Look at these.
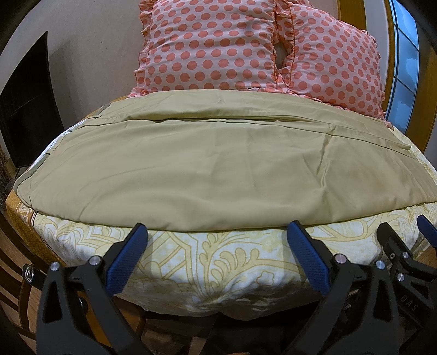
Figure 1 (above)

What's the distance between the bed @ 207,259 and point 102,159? ~17.4 centimetres
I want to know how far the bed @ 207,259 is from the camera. ~9.8 centimetres
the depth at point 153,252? ~10.1 centimetres
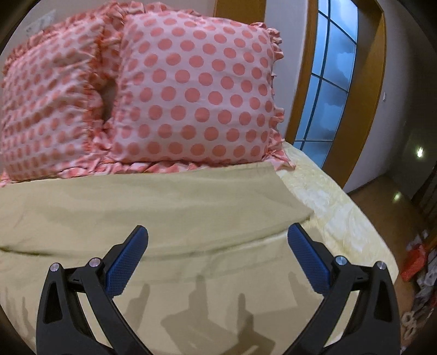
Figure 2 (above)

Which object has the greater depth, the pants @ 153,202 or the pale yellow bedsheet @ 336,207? The pale yellow bedsheet
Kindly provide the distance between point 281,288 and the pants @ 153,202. ~22.7 centimetres
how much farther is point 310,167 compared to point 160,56 ~18.2 centimetres
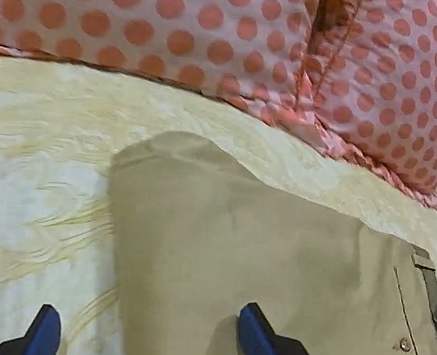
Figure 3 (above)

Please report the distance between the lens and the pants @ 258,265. ~15.9 centimetres
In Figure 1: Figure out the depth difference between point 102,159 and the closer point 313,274 ~10.6 centimetres
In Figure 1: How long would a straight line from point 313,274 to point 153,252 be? ~10.0 centimetres
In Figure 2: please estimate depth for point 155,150 ~32.2 centimetres
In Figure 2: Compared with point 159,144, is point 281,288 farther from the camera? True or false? False
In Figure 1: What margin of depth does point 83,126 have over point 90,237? ~18.6 centimetres
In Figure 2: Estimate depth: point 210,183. ~31.4 centimetres
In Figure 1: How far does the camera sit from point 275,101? ~33.0 centimetres
